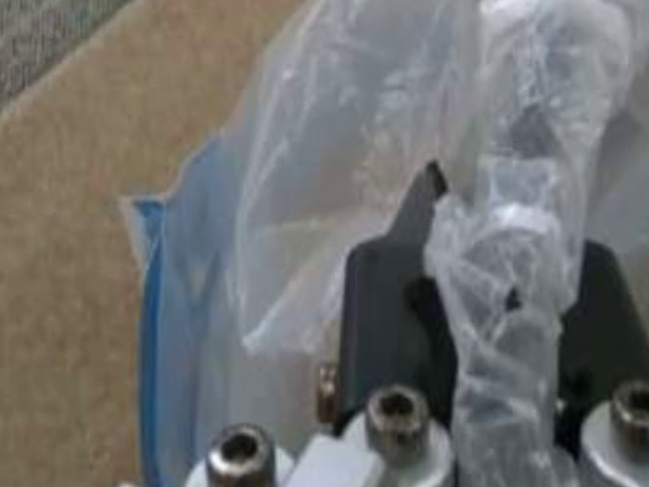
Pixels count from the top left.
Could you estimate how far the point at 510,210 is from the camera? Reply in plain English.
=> Looks like 4.2 in.
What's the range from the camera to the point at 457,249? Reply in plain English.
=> Estimated at 4.2 in.
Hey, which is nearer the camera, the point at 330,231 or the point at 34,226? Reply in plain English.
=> The point at 330,231 is closer.
